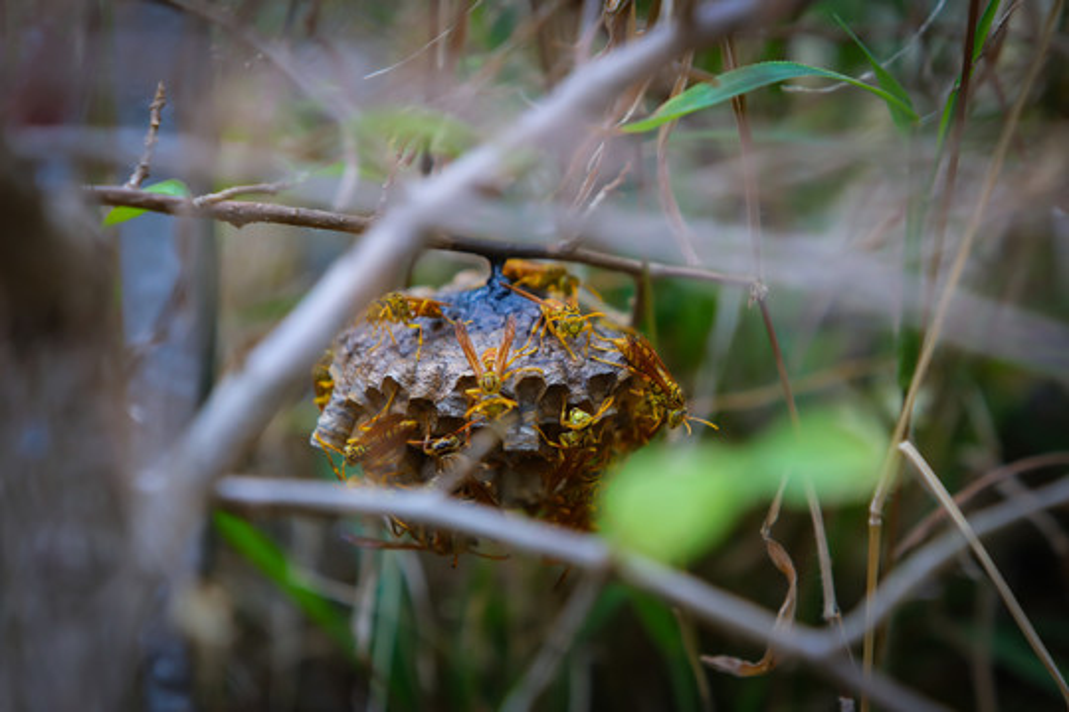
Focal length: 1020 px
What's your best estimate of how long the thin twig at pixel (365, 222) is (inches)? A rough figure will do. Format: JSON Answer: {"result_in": 5}
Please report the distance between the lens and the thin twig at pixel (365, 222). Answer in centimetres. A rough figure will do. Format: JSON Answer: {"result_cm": 19}
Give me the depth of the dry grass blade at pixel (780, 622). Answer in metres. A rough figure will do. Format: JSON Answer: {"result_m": 0.19}
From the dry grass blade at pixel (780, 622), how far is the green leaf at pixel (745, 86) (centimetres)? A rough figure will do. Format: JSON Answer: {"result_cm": 10}
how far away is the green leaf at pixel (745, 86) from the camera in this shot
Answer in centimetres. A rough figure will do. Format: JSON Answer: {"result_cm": 19}
